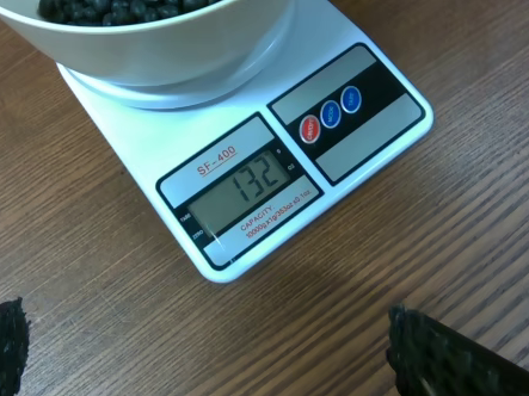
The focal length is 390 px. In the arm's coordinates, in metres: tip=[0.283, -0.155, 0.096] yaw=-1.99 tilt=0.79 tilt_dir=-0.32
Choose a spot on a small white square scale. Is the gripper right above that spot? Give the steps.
Small white square scale: at (360, 130)
Where the gripper would land: (235, 324)
Offset right in the image ≈ 0.067 m
Offset up in the image ≈ 0.098 m
Image right, in the arm's axes = (cos(yaw), sin(yaw)) = (cos(-1.99), sin(-1.99)) = (-0.407, -0.913)
Image up, in the arm's axes = (-sin(yaw), cos(yaw)) = (0.913, -0.407)
Move = offset right * image right + offset up * image up = 0.067 * (-0.407, -0.913) + 0.098 * (0.913, -0.407) = (0.062, -0.101) m
New position = tip + move = (0.283, -0.155) + (0.062, -0.101) = (0.345, -0.256) m
Distance to move = sqrt(0.062^2 + (-0.101)^2) = 0.119 m
Lined up (within 0.02 m)? 0.119 >= 0.02, so no
